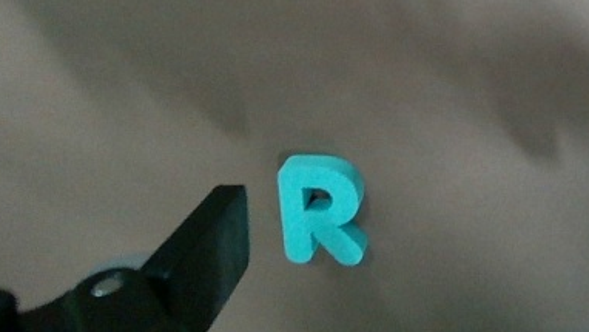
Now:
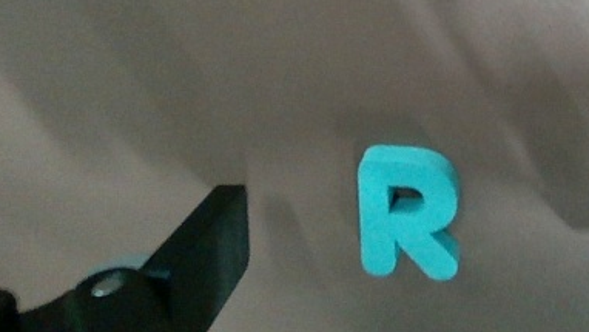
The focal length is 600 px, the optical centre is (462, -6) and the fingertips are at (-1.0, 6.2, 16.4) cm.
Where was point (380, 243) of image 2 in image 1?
[298, 235]
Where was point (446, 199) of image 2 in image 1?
[349, 198]
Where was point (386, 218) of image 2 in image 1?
[302, 215]
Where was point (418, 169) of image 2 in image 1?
[327, 173]
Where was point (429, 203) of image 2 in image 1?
[336, 201]
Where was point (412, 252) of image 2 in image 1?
[325, 242]
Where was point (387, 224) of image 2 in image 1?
[303, 220]
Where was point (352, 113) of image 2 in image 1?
[275, 129]
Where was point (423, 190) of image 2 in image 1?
[331, 191]
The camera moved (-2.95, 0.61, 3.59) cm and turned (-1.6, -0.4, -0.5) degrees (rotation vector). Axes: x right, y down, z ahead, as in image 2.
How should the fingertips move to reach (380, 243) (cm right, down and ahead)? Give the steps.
Same point in image 1: (298, 235)
Lens distortion: small
With the camera's turn undone = (298, 235) rotated by (1.6, 0.4, 0.5) degrees = (302, 214)
Disparity in x = 302 - 380 = -78 px
Pixels from centre = 302 - 462 = -160 px
Depth = (focal length * move right - pixels from centre * move ahead) / disparity = (600 * (-2.95) - (-160) * 3.59) / (-78) = (-1770 - (-574.4)) / (-78) = -1195.6 / (-78) = 15.3 cm
Right of the camera = (x - centre x) * depth / focal length = (380 - 462) * 15.3 / 600 = -2.1 cm
Down from the camera = (y - centre y) * depth / focal length = (243 - (-6)) * 15.3 / 600 = 6.3 cm
Offset = (right, down, depth) - fingertips = (-2.1, 6.3, 15.3) - (-1.0, 6.2, 16.4) = (-1.1, 0.1, -1.1) cm
If I closed now, would that point be between the fingertips? yes
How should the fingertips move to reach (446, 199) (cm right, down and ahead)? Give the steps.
Same point in image 1: (349, 198)
Lens distortion: small
With the camera's turn undone = (349, 198) rotated by (1.6, 0.4, 0.5) degrees = (353, 178)
Disparity in x = 353 - 446 = -93 px
Pixels from centre = 353 - 462 = -109 px
Depth = (focal length * move right - pixels from centre * move ahead) / disparity = (600 * (-2.95) - (-109) * 3.59) / (-93) = (-1770 - (-391.31)) / (-93) = -1378.69 / (-93) = 14.8 cm
Right of the camera = (x - centre x) * depth / focal length = (446 - 462) * 14.8 / 600 = -0.4 cm
Down from the camera = (y - centre y) * depth / focal length = (199 - (-6)) * 14.8 / 600 = 5.1 cm
Offset = (right, down, depth) - fingertips = (-0.4, 5.1, 14.8) - (-1.0, 6.2, 16.4) = (0.6, -1.1, -1.6) cm
If I closed now, would that point be between the fingertips? maybe
